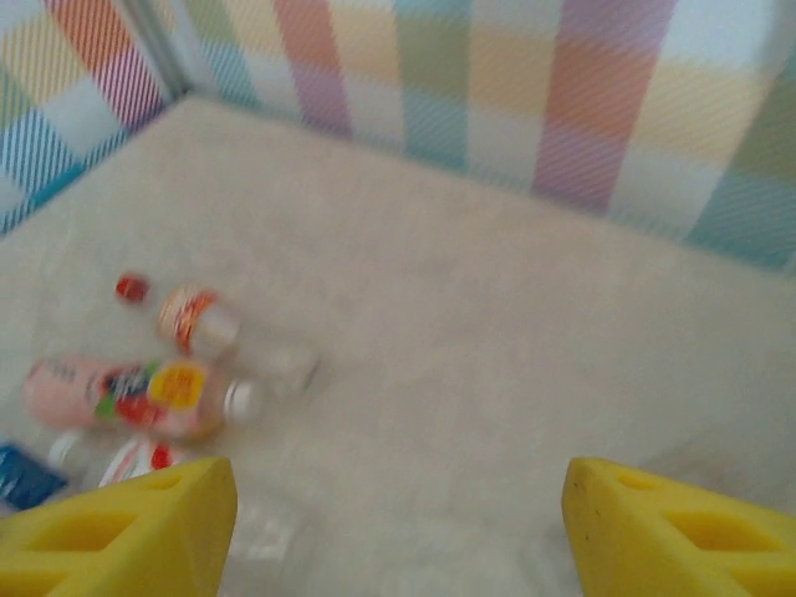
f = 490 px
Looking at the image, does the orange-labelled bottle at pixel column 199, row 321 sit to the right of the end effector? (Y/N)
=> N
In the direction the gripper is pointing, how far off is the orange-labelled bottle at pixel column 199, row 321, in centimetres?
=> 31.0cm
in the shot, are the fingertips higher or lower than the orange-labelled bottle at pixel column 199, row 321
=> Lower
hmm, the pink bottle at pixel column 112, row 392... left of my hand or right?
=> Left
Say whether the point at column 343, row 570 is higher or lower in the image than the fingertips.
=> Lower
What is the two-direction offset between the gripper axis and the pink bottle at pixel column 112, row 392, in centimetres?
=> Left 23.1cm, down 17.0cm
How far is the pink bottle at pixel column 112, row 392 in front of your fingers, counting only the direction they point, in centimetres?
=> 25.3cm
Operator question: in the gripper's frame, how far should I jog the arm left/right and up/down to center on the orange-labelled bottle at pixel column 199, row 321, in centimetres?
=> Left 17.4cm, down 13.5cm
